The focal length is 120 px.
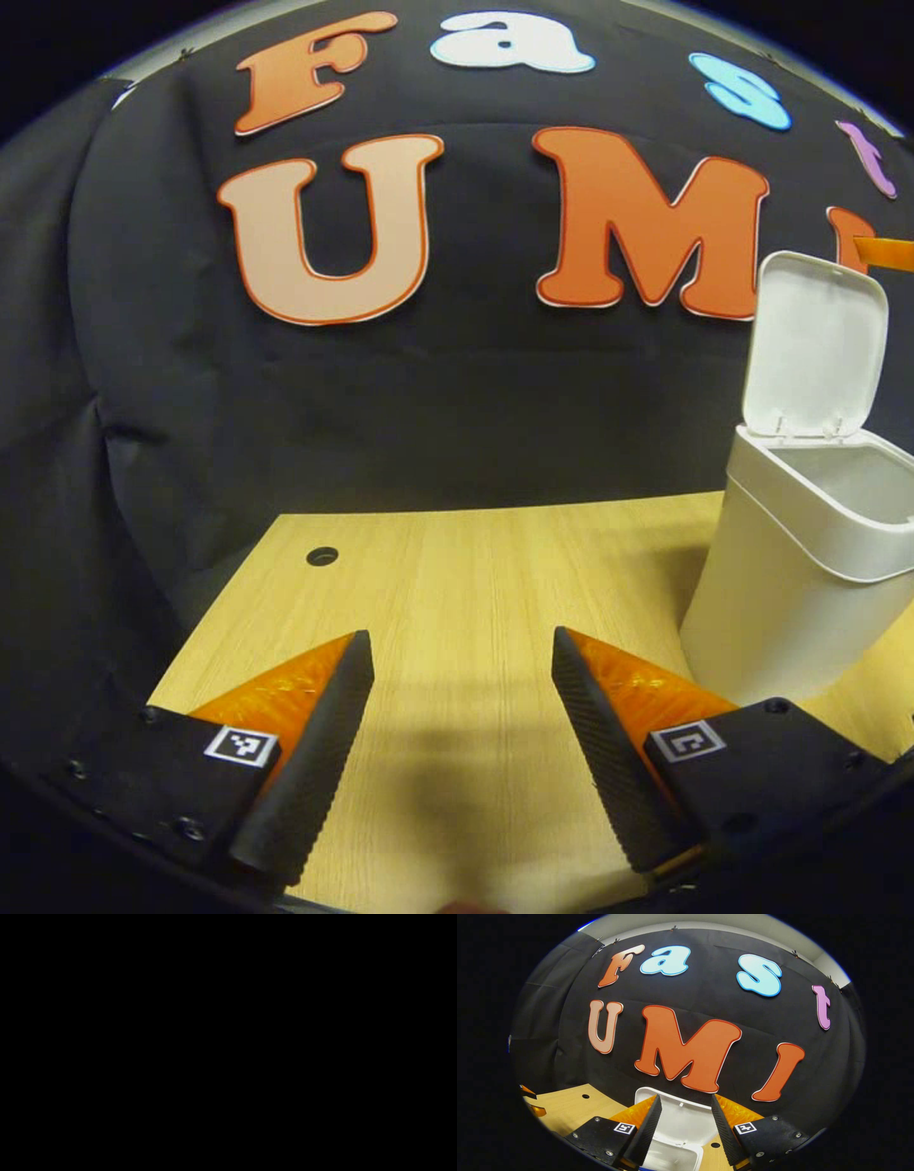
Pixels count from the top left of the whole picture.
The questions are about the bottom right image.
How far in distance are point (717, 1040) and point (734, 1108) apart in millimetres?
291

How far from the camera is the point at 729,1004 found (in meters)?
0.354

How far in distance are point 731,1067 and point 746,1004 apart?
0.249 m

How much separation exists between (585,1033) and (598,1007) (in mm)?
226

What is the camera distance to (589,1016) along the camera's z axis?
0.511 metres

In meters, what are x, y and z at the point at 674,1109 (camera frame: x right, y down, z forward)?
(-0.020, 0.133, 0.181)

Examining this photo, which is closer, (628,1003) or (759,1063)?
(759,1063)

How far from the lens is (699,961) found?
1.154ft

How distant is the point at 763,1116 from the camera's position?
37.7 cm

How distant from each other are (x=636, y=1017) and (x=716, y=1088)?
432 mm

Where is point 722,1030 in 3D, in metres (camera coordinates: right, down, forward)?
(0.115, -0.045, 0.365)

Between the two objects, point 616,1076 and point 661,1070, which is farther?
point 616,1076

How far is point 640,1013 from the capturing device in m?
0.430

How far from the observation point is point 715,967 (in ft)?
1.128

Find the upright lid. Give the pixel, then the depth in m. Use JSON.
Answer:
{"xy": [677, 1121], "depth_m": 0.184}

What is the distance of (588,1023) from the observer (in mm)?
525

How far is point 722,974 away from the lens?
342 millimetres

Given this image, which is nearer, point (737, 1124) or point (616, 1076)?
point (737, 1124)
